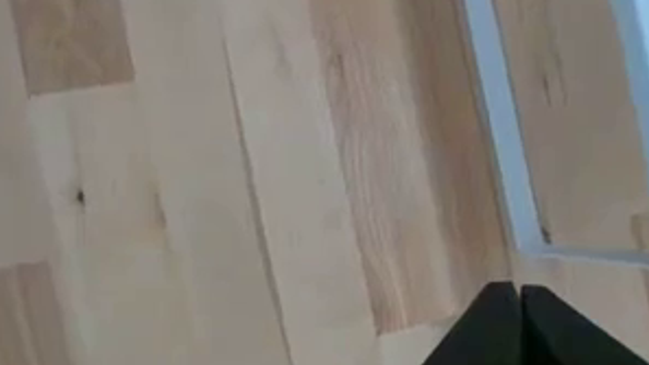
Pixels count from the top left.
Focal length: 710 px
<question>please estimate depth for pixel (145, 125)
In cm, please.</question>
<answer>Its depth is about 35.5cm.</answer>
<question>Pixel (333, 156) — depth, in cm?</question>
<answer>Approximately 36.4cm.</answer>
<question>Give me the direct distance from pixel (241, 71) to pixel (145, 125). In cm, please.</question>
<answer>About 5.2cm, straight-line.</answer>
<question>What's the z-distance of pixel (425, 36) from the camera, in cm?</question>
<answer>Roughly 37.3cm from the viewpoint.</answer>
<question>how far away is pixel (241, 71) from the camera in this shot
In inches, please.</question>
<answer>Around 14.2in.</answer>
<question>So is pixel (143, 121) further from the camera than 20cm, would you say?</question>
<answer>Yes.</answer>
